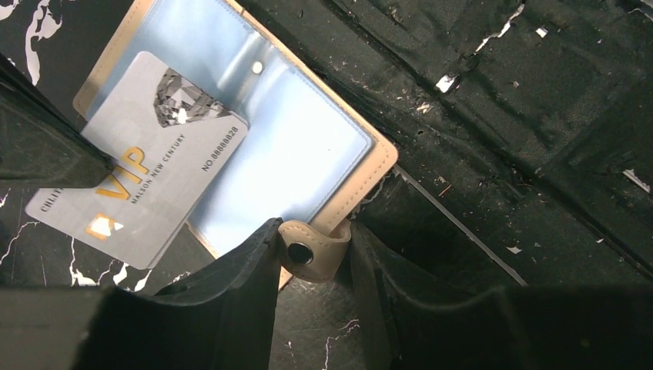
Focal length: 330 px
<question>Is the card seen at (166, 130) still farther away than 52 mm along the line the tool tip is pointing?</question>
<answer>no</answer>
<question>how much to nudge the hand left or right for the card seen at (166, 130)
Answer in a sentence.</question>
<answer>To be in line with the card seen at (166, 130), the fingertips should slide 65 mm left.</answer>
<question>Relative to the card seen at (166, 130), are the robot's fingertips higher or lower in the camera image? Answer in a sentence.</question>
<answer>In the camera image, the robot's fingertips appear lower than the card seen at (166, 130).</answer>
